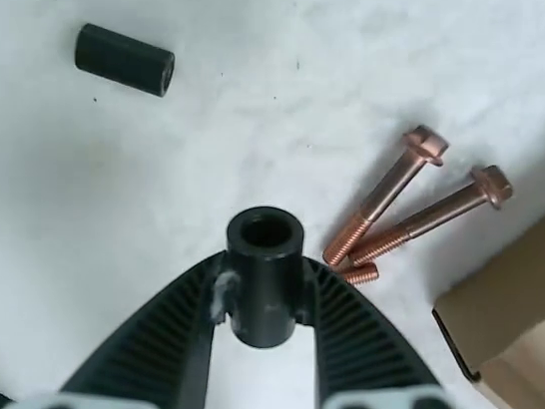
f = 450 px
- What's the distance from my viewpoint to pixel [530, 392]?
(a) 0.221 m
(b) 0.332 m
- a
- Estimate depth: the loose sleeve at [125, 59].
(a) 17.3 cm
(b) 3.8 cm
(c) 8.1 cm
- a
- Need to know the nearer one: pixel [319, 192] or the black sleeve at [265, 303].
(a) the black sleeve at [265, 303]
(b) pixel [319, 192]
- a
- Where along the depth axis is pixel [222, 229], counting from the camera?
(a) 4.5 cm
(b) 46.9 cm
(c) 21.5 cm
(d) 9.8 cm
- c
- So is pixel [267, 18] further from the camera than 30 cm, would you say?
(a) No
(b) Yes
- a
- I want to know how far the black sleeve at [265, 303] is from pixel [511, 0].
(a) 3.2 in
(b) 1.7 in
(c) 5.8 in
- c
